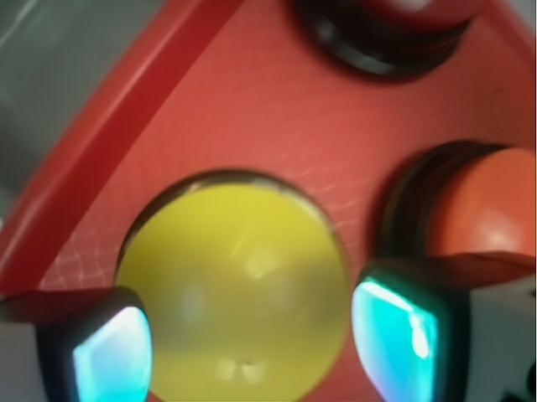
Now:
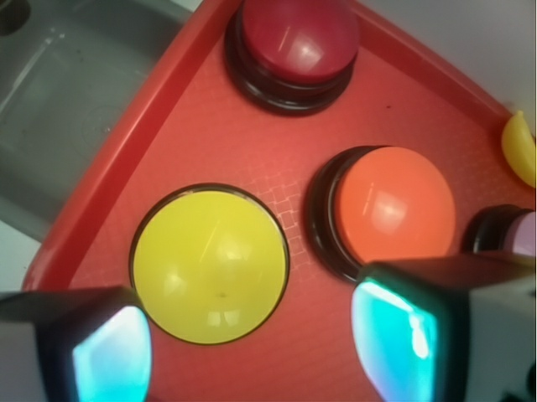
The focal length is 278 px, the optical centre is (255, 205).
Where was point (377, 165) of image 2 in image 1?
[506, 174]
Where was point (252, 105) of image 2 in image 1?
[316, 61]
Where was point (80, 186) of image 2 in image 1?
[52, 154]
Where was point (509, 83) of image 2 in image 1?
out of view
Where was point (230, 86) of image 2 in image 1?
[288, 30]
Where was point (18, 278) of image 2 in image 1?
out of view
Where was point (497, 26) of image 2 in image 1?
out of view
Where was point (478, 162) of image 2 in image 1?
out of view
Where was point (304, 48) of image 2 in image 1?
out of view
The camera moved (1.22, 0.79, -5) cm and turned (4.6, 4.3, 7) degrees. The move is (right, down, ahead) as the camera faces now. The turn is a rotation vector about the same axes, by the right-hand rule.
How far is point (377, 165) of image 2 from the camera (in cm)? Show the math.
Same point in image 1: (506, 174)
Lens distortion: too large to triangulate
Depth by eye ≈ 14.2 cm
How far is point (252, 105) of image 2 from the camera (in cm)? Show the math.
Same point in image 1: (316, 61)
Lens distortion: small
Without the rotation = (316, 61) rotated by (-4.6, -4.3, -7) degrees = (277, 85)
Parallax in x = 277 - 252 = 25 px
Pixels from centre = 277 - 255 = 22 px
Depth = (focal length * move right - pixels from centre * move ahead) / parallax = (278 * 1.22 - 22 * (-5)) / 25 = (339.16 - (-110)) / 25 = 449.16 / 25 = 18.0 cm
